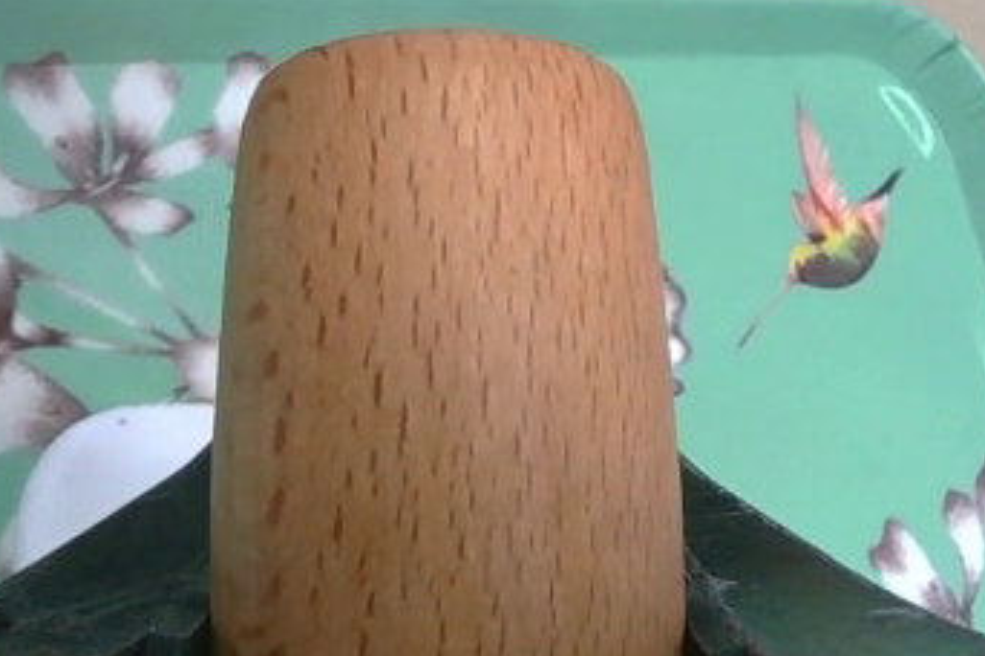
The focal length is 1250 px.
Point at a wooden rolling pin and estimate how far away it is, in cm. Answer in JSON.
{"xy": [447, 467], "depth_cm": 8.5}
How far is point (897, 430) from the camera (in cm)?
32.0
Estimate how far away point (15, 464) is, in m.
0.216
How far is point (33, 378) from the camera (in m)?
0.222
